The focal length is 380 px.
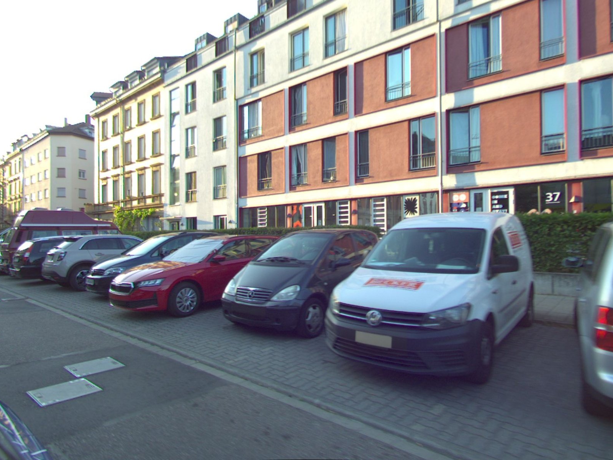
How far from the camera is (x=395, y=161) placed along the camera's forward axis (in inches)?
728

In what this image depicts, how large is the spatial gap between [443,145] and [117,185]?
34.6 meters

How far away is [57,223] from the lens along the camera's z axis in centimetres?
1478

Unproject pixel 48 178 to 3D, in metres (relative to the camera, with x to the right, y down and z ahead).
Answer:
(-37.42, -7.24, 55.94)

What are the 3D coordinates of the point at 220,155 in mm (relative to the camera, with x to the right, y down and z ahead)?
(-6240, -5275, 27837)

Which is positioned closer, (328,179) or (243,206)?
(328,179)

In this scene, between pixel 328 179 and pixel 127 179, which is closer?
pixel 328 179

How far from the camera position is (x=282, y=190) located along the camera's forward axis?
77.9 feet

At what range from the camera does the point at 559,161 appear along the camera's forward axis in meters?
14.0

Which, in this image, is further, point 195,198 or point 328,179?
point 195,198

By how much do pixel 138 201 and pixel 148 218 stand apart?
255cm

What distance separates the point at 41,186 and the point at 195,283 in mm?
64188

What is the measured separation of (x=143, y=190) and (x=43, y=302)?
28967mm

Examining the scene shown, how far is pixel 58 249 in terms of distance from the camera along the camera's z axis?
10.6 m

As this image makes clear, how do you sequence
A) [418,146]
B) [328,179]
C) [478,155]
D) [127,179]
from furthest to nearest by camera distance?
1. [127,179]
2. [328,179]
3. [418,146]
4. [478,155]

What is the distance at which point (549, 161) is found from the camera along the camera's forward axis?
14204mm

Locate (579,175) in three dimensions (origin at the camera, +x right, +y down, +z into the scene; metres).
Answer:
(9.77, -1.88, 13.54)

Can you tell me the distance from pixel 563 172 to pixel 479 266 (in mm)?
12712

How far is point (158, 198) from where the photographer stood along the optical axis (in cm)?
3418

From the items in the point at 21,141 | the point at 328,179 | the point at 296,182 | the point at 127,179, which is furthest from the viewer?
the point at 21,141

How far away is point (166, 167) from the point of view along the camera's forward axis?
3314 cm

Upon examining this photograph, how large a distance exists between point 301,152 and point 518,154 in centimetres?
1179

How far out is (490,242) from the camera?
535 centimetres
